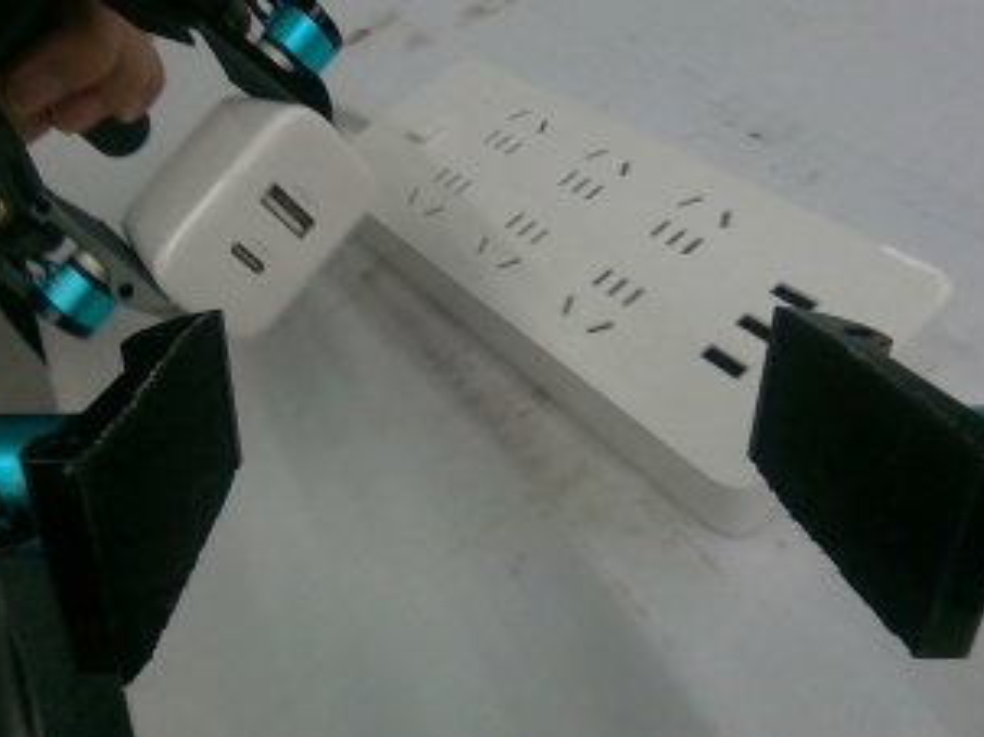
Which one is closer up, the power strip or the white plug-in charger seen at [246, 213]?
The white plug-in charger.

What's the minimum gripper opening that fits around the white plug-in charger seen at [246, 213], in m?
0.052 m.

